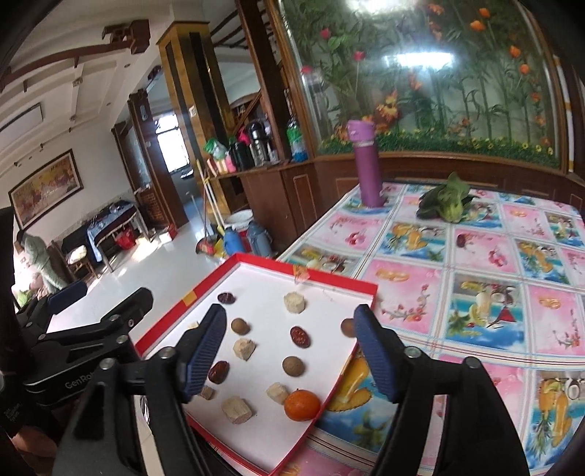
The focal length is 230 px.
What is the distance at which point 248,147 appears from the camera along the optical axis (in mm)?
1624

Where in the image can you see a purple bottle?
[368, 164]

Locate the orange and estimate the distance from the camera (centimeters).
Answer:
[302, 405], 16.4 centimeters

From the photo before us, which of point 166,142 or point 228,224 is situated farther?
point 166,142

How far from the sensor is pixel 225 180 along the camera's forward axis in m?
2.032

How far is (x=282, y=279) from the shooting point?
36.3 centimetres

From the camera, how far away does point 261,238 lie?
5.640 feet

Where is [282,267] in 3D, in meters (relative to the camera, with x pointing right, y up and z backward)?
(-0.012, -0.031, -0.361)

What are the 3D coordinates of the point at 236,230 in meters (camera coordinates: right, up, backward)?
(-0.449, 0.146, -1.852)

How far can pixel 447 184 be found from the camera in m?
0.360

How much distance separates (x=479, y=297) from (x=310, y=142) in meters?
1.432

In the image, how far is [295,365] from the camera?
21.1 centimetres

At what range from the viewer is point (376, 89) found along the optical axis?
3.330 ft

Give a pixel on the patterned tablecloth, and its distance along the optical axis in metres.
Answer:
[475, 330], 0.192 metres

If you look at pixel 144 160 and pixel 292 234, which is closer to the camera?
pixel 292 234

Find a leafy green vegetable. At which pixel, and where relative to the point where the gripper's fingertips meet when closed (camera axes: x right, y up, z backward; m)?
(445, 203), offset (0.319, 0.127, -0.248)

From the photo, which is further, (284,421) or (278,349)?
(278,349)

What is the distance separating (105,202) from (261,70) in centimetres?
417.2

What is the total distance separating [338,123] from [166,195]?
9.743 ft

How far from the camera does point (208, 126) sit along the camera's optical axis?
1.777 m

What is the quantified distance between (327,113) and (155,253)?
273.1 cm
